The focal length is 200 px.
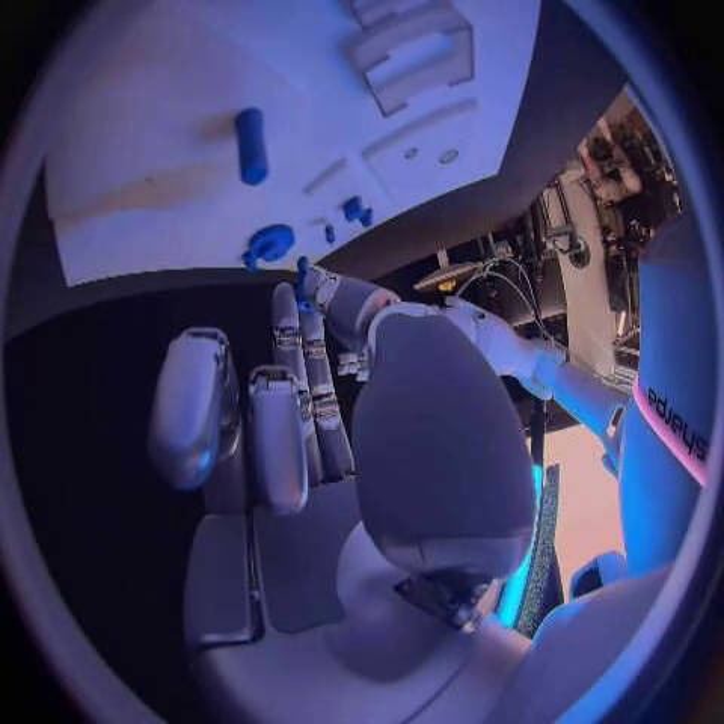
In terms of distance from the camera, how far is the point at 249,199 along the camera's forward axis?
0.502 feet

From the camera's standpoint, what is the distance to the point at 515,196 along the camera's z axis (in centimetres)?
29.5

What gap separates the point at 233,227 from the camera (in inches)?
6.97

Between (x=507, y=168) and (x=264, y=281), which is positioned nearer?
(x=507, y=168)

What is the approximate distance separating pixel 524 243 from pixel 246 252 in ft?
2.39

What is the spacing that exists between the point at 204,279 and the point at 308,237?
18.7 centimetres

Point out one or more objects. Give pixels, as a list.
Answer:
- board (181,136)

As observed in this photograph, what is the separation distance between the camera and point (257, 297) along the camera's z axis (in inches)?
15.25

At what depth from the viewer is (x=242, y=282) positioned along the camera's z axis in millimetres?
348

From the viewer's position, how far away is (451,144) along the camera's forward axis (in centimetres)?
15.0

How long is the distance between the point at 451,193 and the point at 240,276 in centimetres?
38.2

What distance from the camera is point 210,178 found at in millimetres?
104

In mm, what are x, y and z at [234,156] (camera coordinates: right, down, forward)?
(-86, -115, 98)

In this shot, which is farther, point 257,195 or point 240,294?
point 240,294

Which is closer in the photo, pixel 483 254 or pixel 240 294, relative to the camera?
pixel 240 294

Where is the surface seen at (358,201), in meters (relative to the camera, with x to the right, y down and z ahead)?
(0.001, -0.149, 0.209)

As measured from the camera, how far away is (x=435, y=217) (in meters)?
0.35

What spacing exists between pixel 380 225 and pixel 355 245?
0.07 meters
